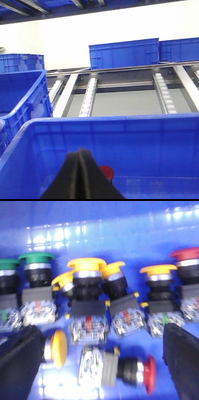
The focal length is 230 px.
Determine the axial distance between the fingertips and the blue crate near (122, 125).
Approximately 12.1 inches.

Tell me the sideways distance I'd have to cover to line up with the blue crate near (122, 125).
Just about 3.6 inches to the right.

